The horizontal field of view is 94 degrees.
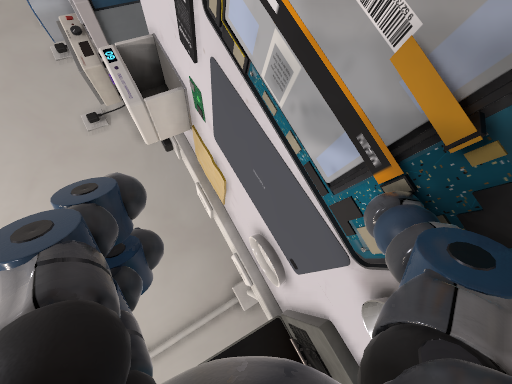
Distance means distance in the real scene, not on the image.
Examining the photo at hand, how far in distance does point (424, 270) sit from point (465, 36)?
0.07 meters

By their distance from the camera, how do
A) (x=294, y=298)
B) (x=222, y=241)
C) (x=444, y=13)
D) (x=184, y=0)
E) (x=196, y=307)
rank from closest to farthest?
1. (x=444, y=13)
2. (x=184, y=0)
3. (x=294, y=298)
4. (x=196, y=307)
5. (x=222, y=241)

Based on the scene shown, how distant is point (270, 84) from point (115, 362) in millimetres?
165

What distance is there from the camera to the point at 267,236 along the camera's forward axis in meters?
0.37

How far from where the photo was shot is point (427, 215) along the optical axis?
8.8cm

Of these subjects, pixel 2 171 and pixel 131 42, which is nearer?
pixel 131 42

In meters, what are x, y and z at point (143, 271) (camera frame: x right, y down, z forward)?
(-0.050, 0.035, 0.107)

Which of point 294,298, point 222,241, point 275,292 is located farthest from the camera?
point 222,241

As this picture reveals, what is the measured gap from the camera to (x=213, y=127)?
35.8 cm

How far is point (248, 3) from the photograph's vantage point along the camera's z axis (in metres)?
0.15

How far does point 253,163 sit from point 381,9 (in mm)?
201

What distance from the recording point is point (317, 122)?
14.0 cm

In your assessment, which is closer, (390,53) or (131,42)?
(390,53)

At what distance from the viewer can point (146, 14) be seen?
1.371 feet

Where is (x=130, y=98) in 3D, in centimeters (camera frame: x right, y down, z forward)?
(-19.6, -14.6, 37.6)

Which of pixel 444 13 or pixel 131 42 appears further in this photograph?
pixel 131 42

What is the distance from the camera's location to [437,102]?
0.08 meters

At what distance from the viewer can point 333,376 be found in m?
0.32

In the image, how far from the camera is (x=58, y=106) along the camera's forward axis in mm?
1007

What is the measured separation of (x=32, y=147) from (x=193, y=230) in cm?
70.4

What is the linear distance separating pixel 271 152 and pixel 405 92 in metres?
0.14

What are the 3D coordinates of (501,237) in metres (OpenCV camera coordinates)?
(0.085, 0.016, 0.083)

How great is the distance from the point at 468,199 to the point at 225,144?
0.952 feet
